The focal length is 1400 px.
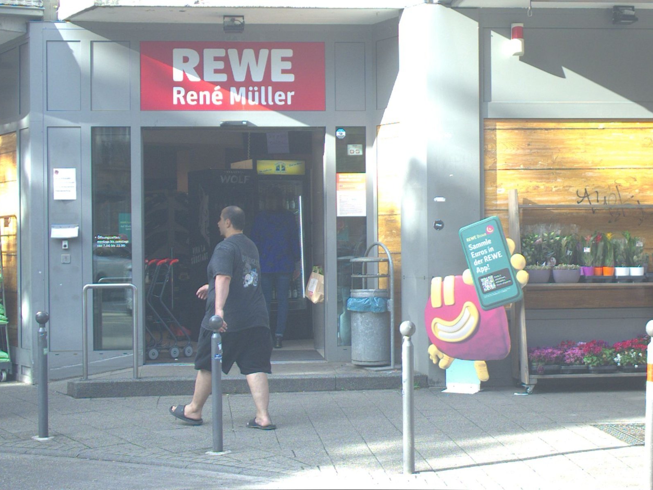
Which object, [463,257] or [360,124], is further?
[360,124]

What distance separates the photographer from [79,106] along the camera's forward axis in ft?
44.2

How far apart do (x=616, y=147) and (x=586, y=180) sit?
1.36 feet

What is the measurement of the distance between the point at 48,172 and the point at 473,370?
4475mm

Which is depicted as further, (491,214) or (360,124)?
(360,124)

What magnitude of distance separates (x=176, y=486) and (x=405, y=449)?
1833 millimetres

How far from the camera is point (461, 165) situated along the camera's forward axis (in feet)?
41.5

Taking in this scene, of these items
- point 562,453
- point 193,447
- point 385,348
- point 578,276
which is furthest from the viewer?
point 385,348

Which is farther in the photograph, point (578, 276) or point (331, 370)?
point (331, 370)

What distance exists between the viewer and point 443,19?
12591 mm

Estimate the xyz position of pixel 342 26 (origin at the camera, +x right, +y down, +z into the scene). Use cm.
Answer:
(15, -212, 1369)

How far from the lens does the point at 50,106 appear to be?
44.1ft

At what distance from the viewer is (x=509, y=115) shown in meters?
12.7

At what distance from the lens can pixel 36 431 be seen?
35.4 ft

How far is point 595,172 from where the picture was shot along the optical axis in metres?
12.8

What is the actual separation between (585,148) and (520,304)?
5.43 ft

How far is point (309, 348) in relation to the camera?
1542 centimetres

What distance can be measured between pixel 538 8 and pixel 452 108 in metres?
1.19

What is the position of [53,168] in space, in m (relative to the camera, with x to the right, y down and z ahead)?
(-2.62, -0.73, 13.47)

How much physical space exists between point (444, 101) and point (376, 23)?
1.38 meters

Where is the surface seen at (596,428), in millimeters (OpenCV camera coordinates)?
(2009, 1354, 10389)

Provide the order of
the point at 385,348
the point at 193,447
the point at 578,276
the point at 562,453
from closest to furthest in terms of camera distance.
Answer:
the point at 562,453 < the point at 193,447 < the point at 578,276 < the point at 385,348

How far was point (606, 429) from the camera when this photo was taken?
10379 millimetres
